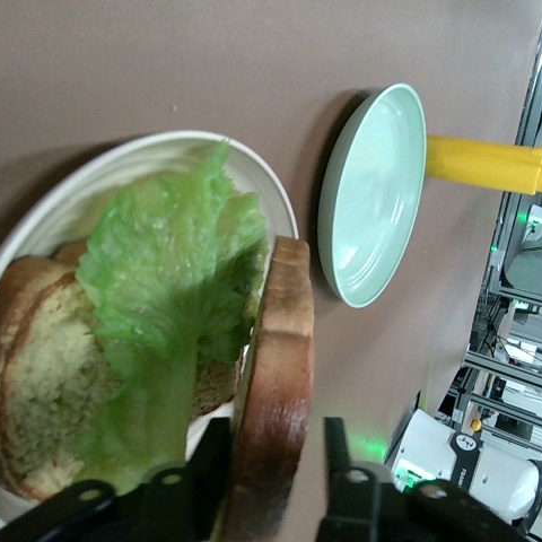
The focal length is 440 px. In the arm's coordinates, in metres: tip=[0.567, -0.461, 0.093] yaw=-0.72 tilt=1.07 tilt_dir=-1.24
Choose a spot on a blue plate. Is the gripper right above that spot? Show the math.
Blue plate: at (376, 164)
Spot straight below the gripper: (233, 418)
Error right in the picture ~ 0.303 m
Error up in the picture ~ 0.013 m
Picture right, in the arm's axes = (cos(yaw), sin(yaw)) = (cos(-0.72), sin(-0.72)) = (0.752, -0.659)
Picture up, in the arm's axes = (-sin(yaw), cos(yaw)) = (0.659, 0.752)
Move = error right * picture right + error up * picture up = 0.303 * (0.752, -0.659) + 0.013 * (0.659, 0.752) = (0.236, -0.190) m
Target = tip + move = (0.567, -0.461) + (0.236, -0.190) = (0.803, -0.651) m
Distance to move = sqrt(0.236**2 + (-0.190)**2) = 0.303 m
Lined up (within 0.02 m)? 0.303 >= 0.02, so no
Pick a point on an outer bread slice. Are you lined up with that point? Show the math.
Outer bread slice: at (276, 392)
Spot straight below the gripper: (233, 418)
Error right in the picture ~ -0.019 m (measured parallel to the ground, though from here the point appears right of the landing spot)
Error up in the picture ~ 0.051 m
Picture right, in the arm's axes = (cos(yaw), sin(yaw)) = (cos(-0.72), sin(-0.72)) = (0.752, -0.659)
Picture up, in the arm's axes = (-sin(yaw), cos(yaw)) = (0.659, 0.752)
Move = error right * picture right + error up * picture up = -0.019 * (0.752, -0.659) + 0.051 * (0.659, 0.752) = (0.019, 0.051) m
Target = tip + move = (0.567, -0.461) + (0.019, 0.051) = (0.586, -0.410) m
Distance to move = sqrt(0.019**2 + 0.051**2) = 0.054 m
Lined up (within 0.02 m)? 0.054 >= 0.02, so no
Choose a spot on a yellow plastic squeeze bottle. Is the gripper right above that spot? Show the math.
Yellow plastic squeeze bottle: at (512, 168)
Spot straight below the gripper: (233, 418)
Error right in the picture ~ 0.418 m
Error up in the picture ~ -0.008 m (measured parallel to the ground, though from here the point appears above the landing spot)
Picture right, in the arm's axes = (cos(yaw), sin(yaw)) = (cos(-0.72), sin(-0.72)) = (0.752, -0.659)
Picture up, in the arm's axes = (-sin(yaw), cos(yaw)) = (0.659, 0.752)
Move = error right * picture right + error up * picture up = 0.418 * (0.752, -0.659) + (-0.008) * (0.659, 0.752) = (0.309, -0.281) m
Target = tip + move = (0.567, -0.461) + (0.309, -0.281) = (0.876, -0.742) m
Distance to move = sqrt(0.309**2 + (-0.281)**2) = 0.418 m
Lined up (within 0.02 m)? 0.418 >= 0.02, so no
